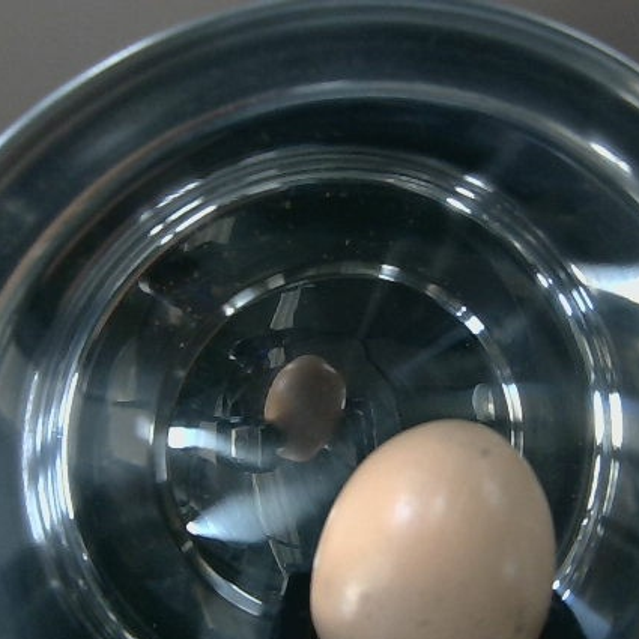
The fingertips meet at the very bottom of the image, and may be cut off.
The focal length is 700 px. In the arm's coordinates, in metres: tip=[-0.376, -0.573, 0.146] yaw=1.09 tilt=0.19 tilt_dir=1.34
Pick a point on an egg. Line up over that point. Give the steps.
Egg: at (433, 575)
Spot straight below the gripper: (415, 612)
Gap right in the picture ≈ -0.007 m (measured in the arm's xy plane; from this camera angle, the point appears right of the landing spot)
Gap up in the picture ≈ 0.024 m
Picture right, in the arm's axes = (cos(yaw), sin(yaw)) = (cos(1.09), sin(1.09)) = (0.462, 0.887)
Picture up, in the arm's axes = (-sin(yaw), cos(yaw)) = (-0.887, 0.462)
Move = gap right * picture right + gap up * picture up = -0.007 * (0.462, 0.887) + 0.024 * (-0.887, 0.462) = (-0.025, 0.005) m
Target = tip + move = (-0.376, -0.573) + (-0.025, 0.005) = (-0.401, -0.568) m
Distance to move = sqrt((-0.025)^2 + 0.005^2) = 0.025 m
Already lined up (within 0.02 m)? 0.025 >= 0.02, so no
